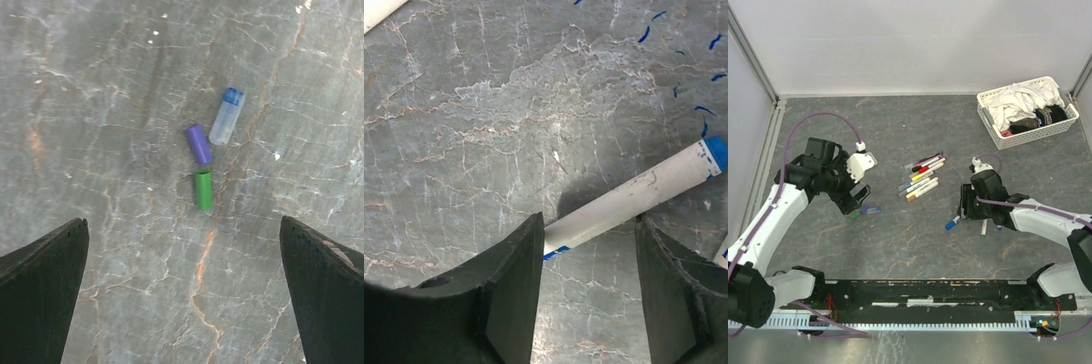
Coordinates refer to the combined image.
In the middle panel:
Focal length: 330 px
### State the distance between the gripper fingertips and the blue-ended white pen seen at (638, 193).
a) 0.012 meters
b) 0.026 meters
b

